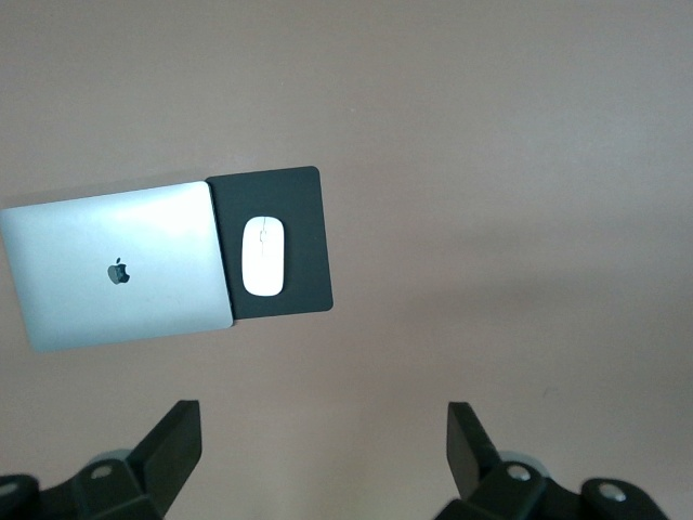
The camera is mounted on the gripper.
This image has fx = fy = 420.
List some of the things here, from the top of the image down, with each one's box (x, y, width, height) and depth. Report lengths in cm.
black mouse pad: [206, 167, 128, 153], 58.9 cm
silver laptop: [0, 182, 233, 169], 59.0 cm
white computer mouse: [241, 216, 44, 81], 58.0 cm

